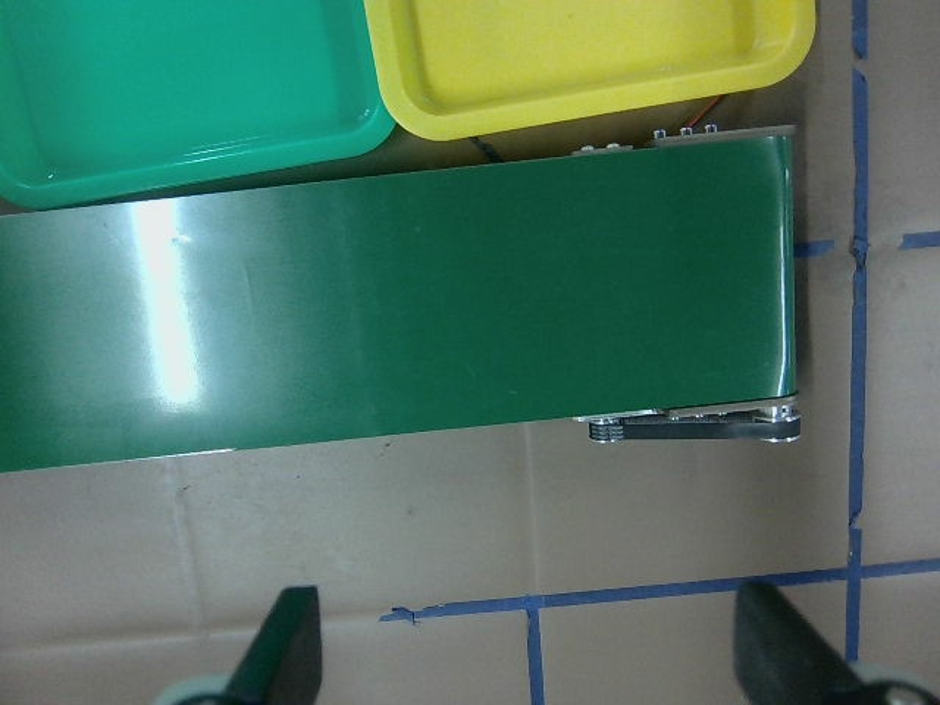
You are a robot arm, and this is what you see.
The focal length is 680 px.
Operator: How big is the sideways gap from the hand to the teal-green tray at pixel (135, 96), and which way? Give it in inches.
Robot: Left 8.9 in.
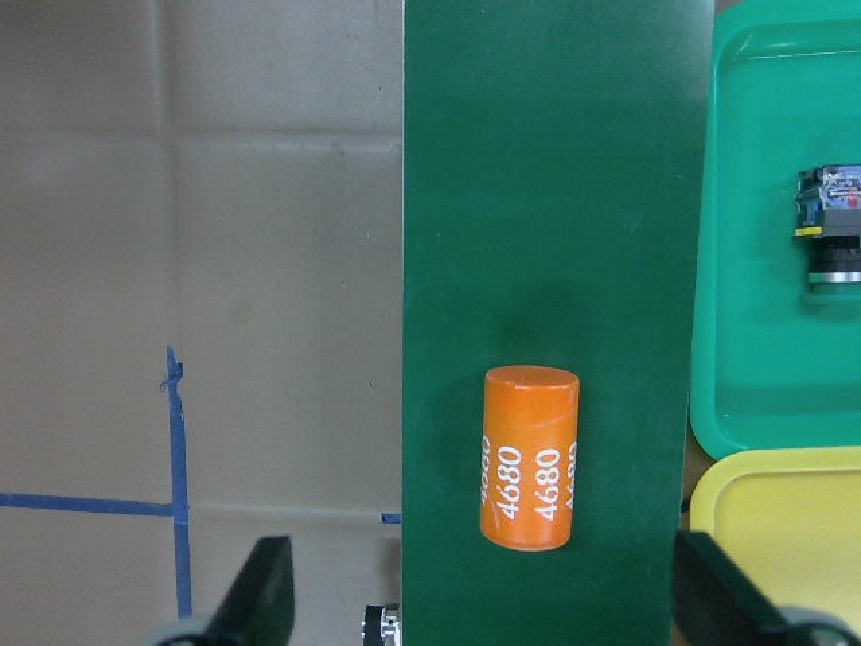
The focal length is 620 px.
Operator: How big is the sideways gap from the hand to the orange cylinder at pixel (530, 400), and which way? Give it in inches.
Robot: Right 1.3 in.
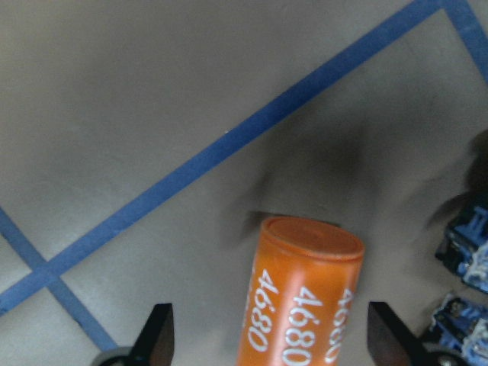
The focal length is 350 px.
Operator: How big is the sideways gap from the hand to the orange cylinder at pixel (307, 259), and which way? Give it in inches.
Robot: Right 0.5 in.
